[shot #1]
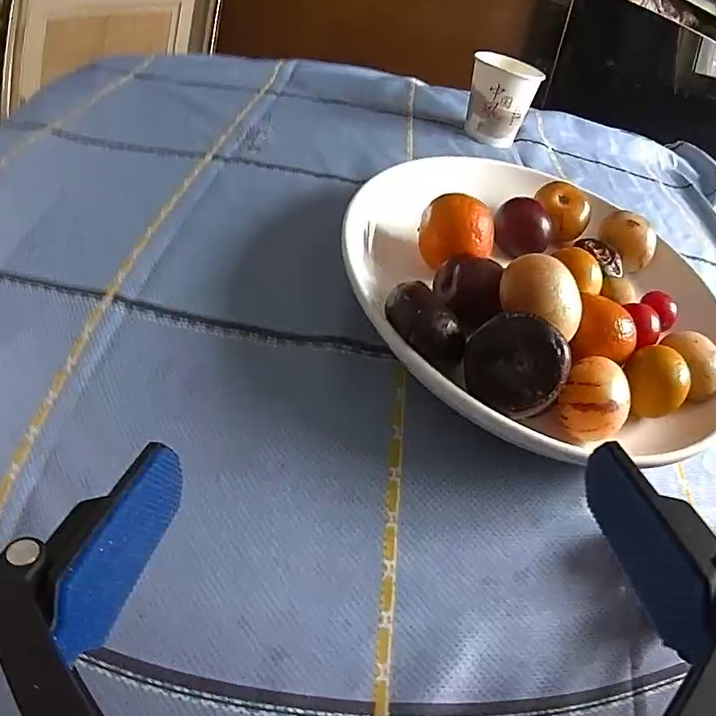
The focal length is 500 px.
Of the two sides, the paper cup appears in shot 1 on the right.
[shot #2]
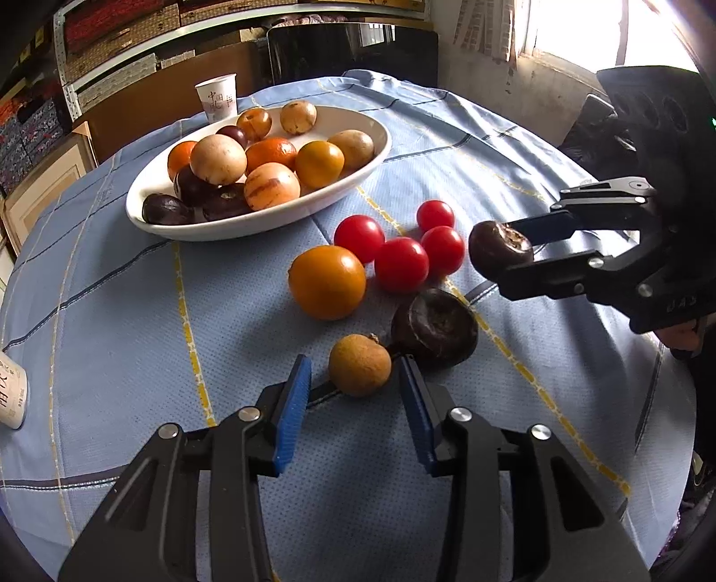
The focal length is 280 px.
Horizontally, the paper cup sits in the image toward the left.
